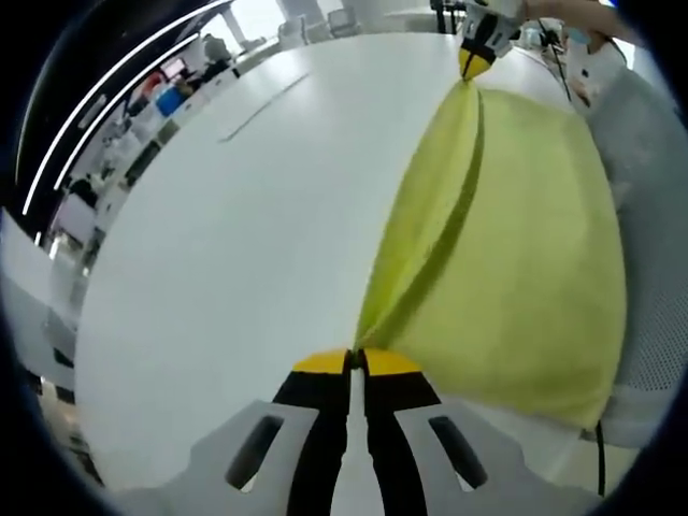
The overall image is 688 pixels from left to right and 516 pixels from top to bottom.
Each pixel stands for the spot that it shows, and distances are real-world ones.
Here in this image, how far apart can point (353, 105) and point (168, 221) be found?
337 millimetres

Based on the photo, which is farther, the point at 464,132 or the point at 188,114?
the point at 188,114

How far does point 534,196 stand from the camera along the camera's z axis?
0.437 ft

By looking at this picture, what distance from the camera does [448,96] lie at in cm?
22.7

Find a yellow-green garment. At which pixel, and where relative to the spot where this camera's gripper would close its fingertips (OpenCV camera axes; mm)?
[516, 246], offset (110, -55, -2)

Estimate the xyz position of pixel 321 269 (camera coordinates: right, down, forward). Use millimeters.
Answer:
(-23, 11, 166)

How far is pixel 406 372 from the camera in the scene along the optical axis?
0.084m

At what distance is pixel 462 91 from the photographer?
0.221 meters

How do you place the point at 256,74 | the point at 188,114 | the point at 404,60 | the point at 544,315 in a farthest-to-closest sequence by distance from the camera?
1. the point at 188,114
2. the point at 256,74
3. the point at 404,60
4. the point at 544,315

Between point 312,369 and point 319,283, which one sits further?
point 319,283

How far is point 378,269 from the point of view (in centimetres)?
14.4

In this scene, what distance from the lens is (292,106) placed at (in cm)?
32.2

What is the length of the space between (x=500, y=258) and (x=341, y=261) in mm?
110

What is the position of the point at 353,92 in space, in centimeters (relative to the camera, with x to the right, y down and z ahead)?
(0.0, -25.0, 29.2)

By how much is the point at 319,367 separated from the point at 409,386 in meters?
0.039

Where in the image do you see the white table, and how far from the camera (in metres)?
[237,246], 0.201 metres

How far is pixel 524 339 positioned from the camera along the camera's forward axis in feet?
0.320

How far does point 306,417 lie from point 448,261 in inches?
4.52

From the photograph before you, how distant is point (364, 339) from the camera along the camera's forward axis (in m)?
0.124
